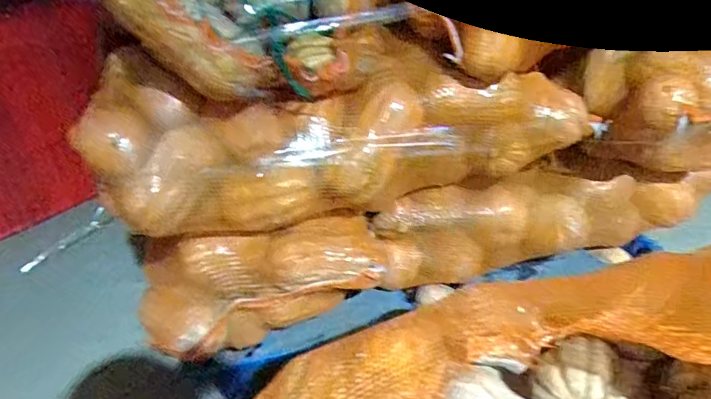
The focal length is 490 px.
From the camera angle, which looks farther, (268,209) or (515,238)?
(515,238)

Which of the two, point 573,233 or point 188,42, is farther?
point 573,233

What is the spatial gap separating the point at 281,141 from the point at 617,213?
697 mm

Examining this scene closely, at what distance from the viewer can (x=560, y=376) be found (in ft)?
1.876

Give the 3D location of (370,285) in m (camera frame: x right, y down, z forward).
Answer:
(0.026, 0.148, 0.847)

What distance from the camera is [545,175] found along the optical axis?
3.299ft

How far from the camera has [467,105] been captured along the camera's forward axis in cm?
76.4

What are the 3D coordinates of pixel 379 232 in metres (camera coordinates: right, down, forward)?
(0.045, 0.062, 0.919)

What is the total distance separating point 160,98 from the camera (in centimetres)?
70.2

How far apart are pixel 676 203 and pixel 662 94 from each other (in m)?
0.389

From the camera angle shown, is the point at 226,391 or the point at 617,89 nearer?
the point at 617,89

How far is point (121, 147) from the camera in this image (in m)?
0.690

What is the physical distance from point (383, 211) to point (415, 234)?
0.076 meters

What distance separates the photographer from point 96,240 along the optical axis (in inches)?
63.57

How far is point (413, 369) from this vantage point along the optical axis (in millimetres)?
513

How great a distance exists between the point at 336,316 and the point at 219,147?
40.4 cm

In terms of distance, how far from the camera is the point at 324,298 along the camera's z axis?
871 millimetres

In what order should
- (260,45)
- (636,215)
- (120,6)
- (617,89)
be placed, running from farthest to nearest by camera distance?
(636,215) > (617,89) > (260,45) > (120,6)

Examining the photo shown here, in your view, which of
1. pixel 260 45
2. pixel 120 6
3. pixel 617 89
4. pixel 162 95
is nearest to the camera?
pixel 120 6

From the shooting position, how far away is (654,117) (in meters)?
0.758

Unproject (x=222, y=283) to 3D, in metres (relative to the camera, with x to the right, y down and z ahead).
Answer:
(-0.221, 0.140, 0.817)

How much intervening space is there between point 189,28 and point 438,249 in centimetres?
60.5

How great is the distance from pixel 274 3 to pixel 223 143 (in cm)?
22.5
